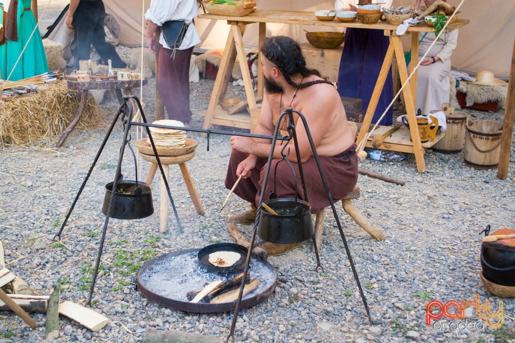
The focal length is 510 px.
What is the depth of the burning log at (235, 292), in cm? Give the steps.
Edges: (210, 303), (259, 281)
Physical size: about 31.7 cm
Size in the image = sqrt((259 - 210)^2 + (303 - 281)^2) = 54 px
Depth = focal length * physical size / size in the image = 510 * 31.7 / 54 = 299.4 cm
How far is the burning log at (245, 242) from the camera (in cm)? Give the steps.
Edges: (226, 225), (266, 259)
Physical size: about 38.6 cm
Size in the image = sqrt((266 - 226)^2 + (259 - 225)^2) = 52 px
Depth = focal length * physical size / size in the image = 510 * 38.6 / 52 = 378.6 cm
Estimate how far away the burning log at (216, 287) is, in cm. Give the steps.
Edges: (187, 299), (250, 274)
Physical size: about 39.1 cm
Size in the image = sqrt((250 - 187)^2 + (299 - 274)^2) = 68 px
Depth = focal length * physical size / size in the image = 510 * 39.1 / 68 = 293.2 cm
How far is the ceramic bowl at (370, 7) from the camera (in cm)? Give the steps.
Edges: (357, 7), (381, 7)
Physical size: about 23.7 cm
Size in the image = 381 - 357 = 24 px
Depth = focal length * physical size / size in the image = 510 * 23.7 / 24 = 503.6 cm
